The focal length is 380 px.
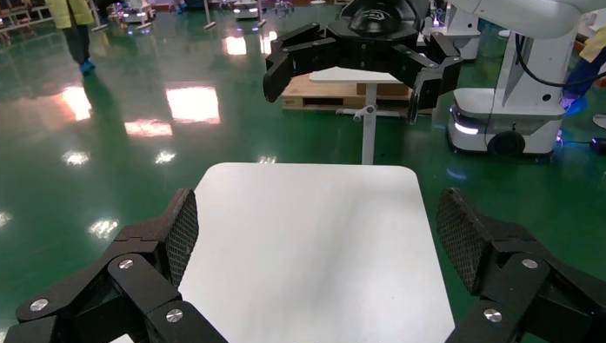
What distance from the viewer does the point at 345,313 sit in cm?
61.0

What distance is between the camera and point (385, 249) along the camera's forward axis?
2.430 ft

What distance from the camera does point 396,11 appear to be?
12.23 inches

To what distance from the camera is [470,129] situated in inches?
86.19

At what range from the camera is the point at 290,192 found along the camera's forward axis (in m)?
0.887

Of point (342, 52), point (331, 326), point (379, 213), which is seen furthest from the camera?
point (379, 213)

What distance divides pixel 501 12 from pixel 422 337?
47.5cm

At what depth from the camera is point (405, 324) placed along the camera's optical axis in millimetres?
599

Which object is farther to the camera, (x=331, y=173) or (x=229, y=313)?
(x=331, y=173)

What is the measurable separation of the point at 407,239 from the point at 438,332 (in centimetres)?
21.3

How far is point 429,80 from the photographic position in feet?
0.792

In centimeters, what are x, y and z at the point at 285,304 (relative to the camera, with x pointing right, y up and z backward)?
(-2.9, -21.9, -61.6)

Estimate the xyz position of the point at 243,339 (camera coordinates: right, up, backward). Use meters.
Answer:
(-0.090, -0.252, -0.557)

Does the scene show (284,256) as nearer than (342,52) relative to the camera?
No

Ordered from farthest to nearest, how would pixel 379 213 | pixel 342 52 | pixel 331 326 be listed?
pixel 379 213 → pixel 331 326 → pixel 342 52

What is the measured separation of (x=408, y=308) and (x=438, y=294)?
68 millimetres

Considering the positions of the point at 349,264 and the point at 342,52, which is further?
the point at 349,264

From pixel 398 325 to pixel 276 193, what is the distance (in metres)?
0.403

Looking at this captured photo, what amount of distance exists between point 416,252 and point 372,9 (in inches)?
21.28

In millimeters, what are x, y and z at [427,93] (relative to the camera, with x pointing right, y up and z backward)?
(78, 49, -243)

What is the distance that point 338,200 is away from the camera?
0.873 meters

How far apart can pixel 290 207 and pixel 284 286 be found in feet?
0.734

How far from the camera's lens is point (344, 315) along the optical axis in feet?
1.985
